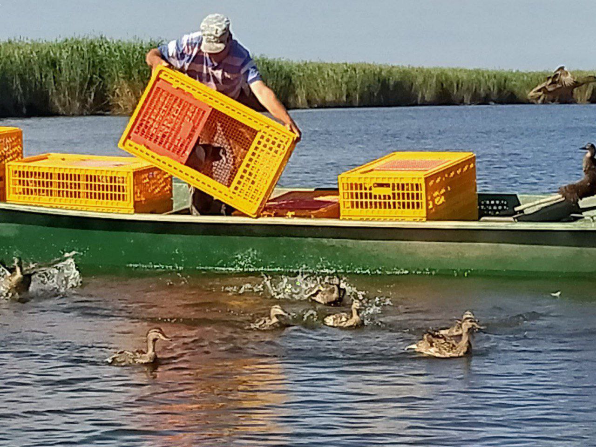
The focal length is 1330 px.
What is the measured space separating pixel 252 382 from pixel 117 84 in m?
24.8

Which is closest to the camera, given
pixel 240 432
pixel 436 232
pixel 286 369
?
pixel 240 432

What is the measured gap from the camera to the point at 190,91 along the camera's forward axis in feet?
38.1

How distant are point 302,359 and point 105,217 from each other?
3.68m

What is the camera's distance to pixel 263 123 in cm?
1150

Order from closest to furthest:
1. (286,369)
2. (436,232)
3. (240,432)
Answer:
(240,432), (286,369), (436,232)

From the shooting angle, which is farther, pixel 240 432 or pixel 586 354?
pixel 586 354

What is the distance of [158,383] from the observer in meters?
8.79

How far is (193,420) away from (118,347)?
6.83ft

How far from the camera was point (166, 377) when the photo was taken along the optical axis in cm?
895

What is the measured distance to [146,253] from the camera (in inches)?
493

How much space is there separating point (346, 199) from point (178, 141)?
5.18 feet

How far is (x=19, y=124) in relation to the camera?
31.9 meters

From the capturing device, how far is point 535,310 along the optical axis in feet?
35.6

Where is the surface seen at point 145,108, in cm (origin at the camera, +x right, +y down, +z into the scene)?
(-136, -102, 1177)

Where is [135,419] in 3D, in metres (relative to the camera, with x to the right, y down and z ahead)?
(-0.97, 1.17, 7.95)

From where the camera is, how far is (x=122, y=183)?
12.5 m

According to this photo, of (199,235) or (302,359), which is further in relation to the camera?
(199,235)

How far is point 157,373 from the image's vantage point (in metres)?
9.06

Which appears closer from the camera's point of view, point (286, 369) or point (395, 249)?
point (286, 369)

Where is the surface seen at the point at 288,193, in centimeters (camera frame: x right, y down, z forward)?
(-10, -32, 1421)

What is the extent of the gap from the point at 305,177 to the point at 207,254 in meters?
11.0

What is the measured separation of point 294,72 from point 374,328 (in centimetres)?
2702
